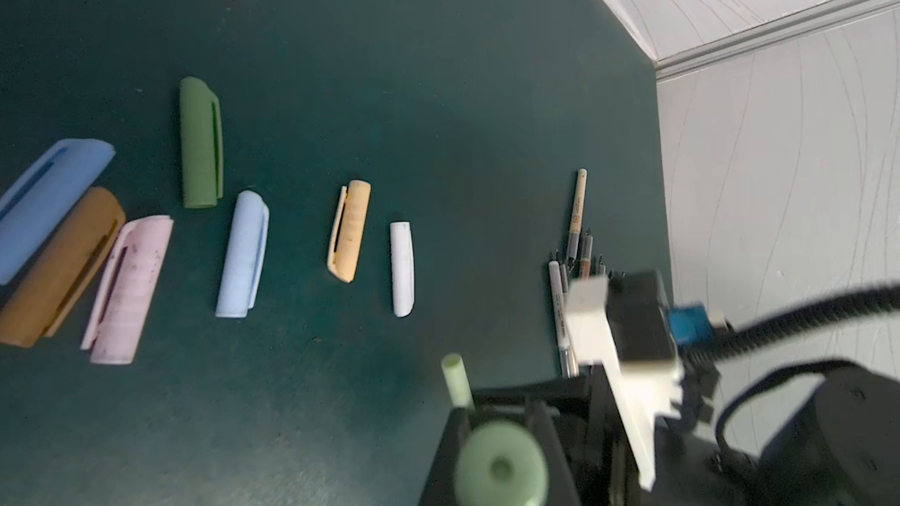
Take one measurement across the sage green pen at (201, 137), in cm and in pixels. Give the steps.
Actual size ≈ 5.8 cm
Edges: (199, 79), (204, 207)
Apparent size = √((204 − 199)² + (207 − 79)²) = 128 px
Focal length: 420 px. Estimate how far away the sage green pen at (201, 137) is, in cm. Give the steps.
Distance = focal length × actual size / apparent size = 420 × 5.8 / 128 = 19.0 cm
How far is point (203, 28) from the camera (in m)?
0.216
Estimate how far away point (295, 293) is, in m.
0.234
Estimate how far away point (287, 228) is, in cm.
23.5
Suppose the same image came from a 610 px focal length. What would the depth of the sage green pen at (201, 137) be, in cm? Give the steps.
Distance = focal length × actual size / apparent size = 610 × 5.8 / 128 = 27.6 cm
